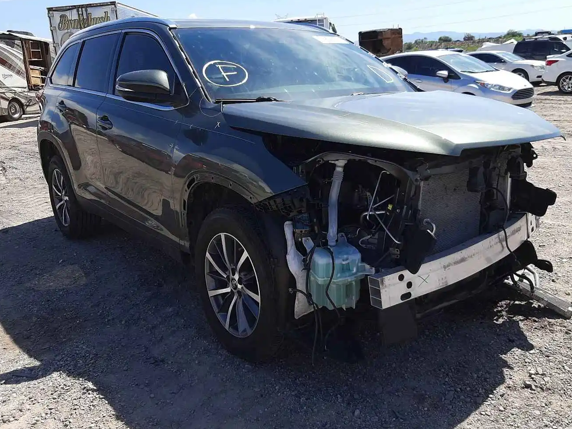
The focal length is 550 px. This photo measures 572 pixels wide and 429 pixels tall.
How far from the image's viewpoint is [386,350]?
347 cm

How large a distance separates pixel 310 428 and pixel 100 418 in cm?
114

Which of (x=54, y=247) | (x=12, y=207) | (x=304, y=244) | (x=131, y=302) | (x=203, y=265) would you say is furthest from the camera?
(x=12, y=207)

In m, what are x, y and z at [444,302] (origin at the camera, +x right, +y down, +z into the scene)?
(0.92, 0.51, 3.20)

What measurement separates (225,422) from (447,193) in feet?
5.70

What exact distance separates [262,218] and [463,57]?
1308 centimetres

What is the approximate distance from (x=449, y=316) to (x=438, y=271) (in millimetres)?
1081

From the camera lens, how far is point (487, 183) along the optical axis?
3.35 meters

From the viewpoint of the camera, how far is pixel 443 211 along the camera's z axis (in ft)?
10.2

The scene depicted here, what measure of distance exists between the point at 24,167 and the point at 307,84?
345 inches

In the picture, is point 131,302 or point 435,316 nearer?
point 435,316

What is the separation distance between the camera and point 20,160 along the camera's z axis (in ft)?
38.3

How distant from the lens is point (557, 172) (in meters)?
7.63

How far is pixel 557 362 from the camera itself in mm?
3220

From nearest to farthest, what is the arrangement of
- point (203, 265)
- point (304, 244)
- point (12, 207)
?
point (304, 244)
point (203, 265)
point (12, 207)

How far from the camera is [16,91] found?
20972mm

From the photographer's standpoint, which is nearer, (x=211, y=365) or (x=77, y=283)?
(x=211, y=365)

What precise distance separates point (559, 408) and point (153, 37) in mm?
3503

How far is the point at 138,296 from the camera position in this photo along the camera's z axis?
449cm

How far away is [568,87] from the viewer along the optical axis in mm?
18636

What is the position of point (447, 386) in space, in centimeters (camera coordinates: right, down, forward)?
(90, 96, 308)

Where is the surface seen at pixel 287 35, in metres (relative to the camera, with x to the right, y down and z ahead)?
(0.01, -1.39, 4.29)
